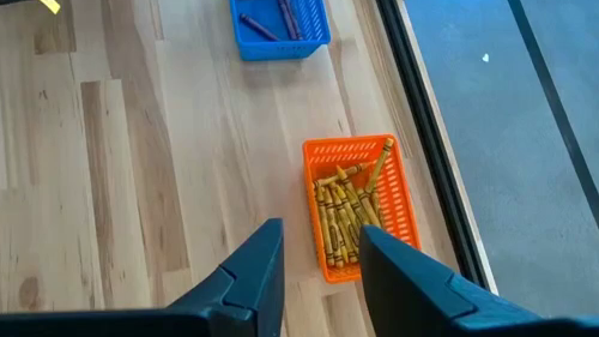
(1) Identify whether the yellow crayon seen at (x=389, y=140) is left or right of the gripper in the image.
Solution: right
(2) Determine if the end effector, advanced 81 centimetres along its pointing direction, would still be short of the yellow crayon seen at (x=389, y=140).
Solution: no
(3) Should the end effector go left or right so it's aligned with the orange basket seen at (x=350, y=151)?
Solution: right
(4) would 10 centimetres of forward travel leave the gripper short of the orange basket
Solution: yes
